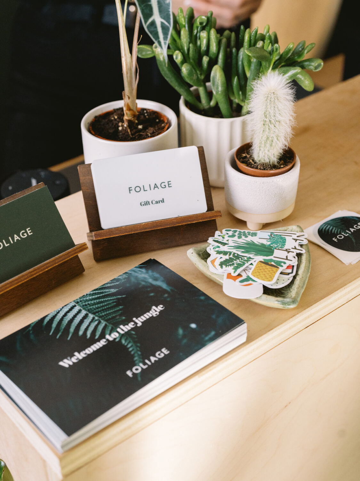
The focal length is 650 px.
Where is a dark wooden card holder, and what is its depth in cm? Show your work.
Pixel: (146, 229)
Edge pixels: (89, 226), (220, 216)
Apparent size = √((220 − 89)² + (226 − 216)²) = 131 px
Actual size ≈ 10.7 cm
Depth = focal length × actual size ÷ apparent size = 650 × 10.7 ÷ 131 = 53.1 cm
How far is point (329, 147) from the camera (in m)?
0.68
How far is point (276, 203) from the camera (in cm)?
53.7
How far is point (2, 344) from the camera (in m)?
0.45
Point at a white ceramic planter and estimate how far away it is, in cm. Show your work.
Pixel: (212, 137)
Edge pixels: (183, 97), (223, 185)
Apparent size = √((223 − 183)² + (185 − 97)²) = 97 px
Actual size ≈ 8.8 cm
Depth = focal length × actual size ÷ apparent size = 650 × 8.8 ÷ 97 = 59.0 cm
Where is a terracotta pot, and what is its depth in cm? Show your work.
Pixel: (139, 109)
Edge pixels: (89, 130), (169, 122)
Apparent size = √((169 − 89)² + (130 − 122)²) = 80 px
Actual size ≈ 7.3 cm
Depth = focal length × actual size ÷ apparent size = 650 × 7.3 ÷ 80 = 59.3 cm
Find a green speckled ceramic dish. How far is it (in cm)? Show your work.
Pixel: (268, 295)
Edge pixels: (190, 260), (306, 283)
Apparent size = √((306 − 190)² + (283 − 260)²) = 118 px
Actual size ≈ 8.8 cm
Depth = focal length × actual size ÷ apparent size = 650 × 8.8 ÷ 118 = 48.5 cm
